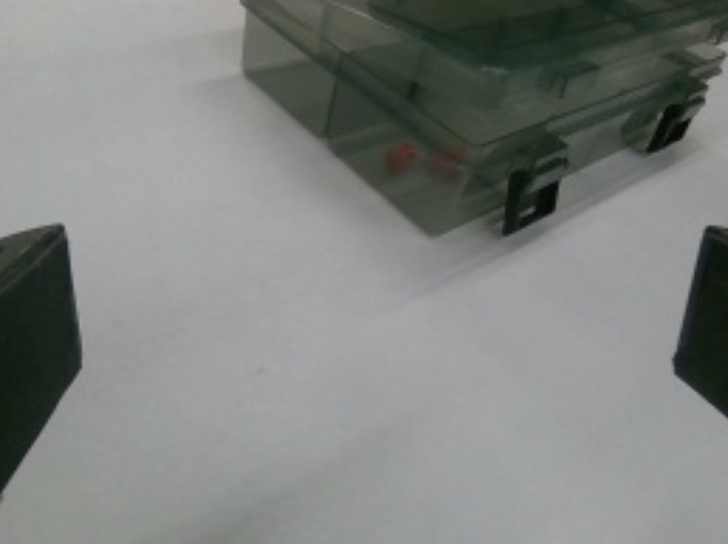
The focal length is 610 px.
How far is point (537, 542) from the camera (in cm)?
14.2
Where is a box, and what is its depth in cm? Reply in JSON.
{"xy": [483, 74], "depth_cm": 19.0}
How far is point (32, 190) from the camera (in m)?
0.200
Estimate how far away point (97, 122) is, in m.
0.234
